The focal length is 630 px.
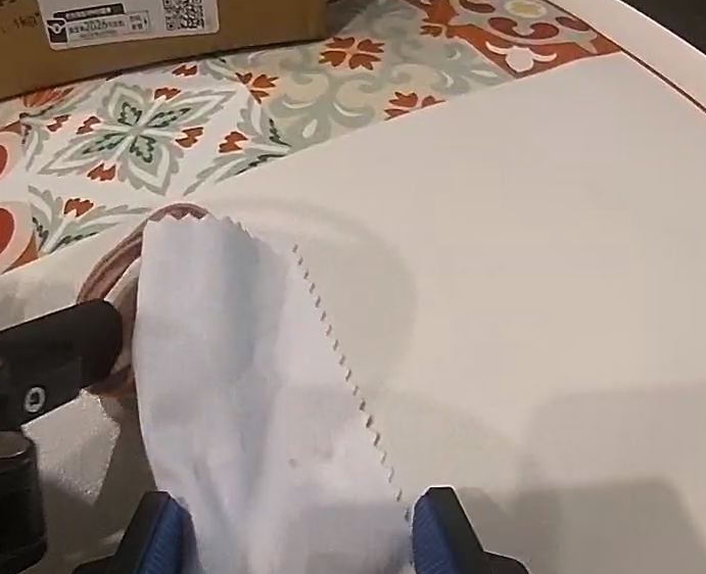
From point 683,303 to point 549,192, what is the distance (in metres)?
0.053

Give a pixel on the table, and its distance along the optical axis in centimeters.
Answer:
(645, 271), 16.5 centimeters

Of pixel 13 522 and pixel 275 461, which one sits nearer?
pixel 13 522

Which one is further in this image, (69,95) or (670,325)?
(69,95)

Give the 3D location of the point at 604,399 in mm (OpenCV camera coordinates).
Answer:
(60, 26, 141)

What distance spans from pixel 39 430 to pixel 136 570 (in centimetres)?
7.4

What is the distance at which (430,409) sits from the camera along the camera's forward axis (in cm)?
14.2

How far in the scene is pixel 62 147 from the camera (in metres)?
0.220

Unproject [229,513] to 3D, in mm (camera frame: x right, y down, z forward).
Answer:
(-25, 46, 121)

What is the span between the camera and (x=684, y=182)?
0.187 metres

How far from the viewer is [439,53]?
238 mm

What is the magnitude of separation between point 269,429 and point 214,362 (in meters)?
0.019

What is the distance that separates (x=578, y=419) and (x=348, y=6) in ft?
0.700

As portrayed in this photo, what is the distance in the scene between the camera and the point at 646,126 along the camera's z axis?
0.206 metres

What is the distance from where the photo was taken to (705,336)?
15.0cm

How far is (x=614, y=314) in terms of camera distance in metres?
0.156

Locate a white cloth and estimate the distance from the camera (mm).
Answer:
[277,455], 133 mm

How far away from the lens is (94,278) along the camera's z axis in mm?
155

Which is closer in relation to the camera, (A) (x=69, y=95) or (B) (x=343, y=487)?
(B) (x=343, y=487)
